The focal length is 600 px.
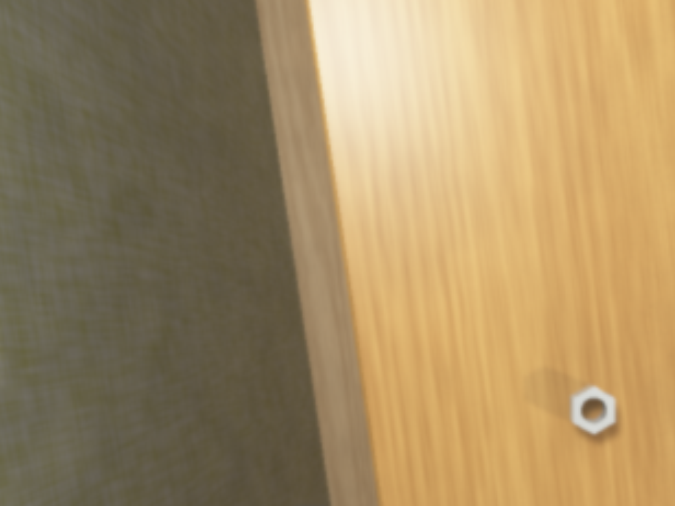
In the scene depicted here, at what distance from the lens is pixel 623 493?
21.2cm

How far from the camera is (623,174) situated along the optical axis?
22.5 cm

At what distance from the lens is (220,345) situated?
0.710m

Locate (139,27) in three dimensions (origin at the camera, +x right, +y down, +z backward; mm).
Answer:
(-179, -211, -686)

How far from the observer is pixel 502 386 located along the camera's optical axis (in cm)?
22.8

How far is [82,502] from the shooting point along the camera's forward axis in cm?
45.0

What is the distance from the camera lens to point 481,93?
242 millimetres

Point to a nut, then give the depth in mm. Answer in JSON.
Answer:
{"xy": [601, 419], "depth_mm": 211}

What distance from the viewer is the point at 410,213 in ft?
0.800

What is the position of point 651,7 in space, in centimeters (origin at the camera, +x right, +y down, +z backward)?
(12.2, -9.4, -22.9)

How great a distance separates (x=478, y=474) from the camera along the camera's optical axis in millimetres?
227
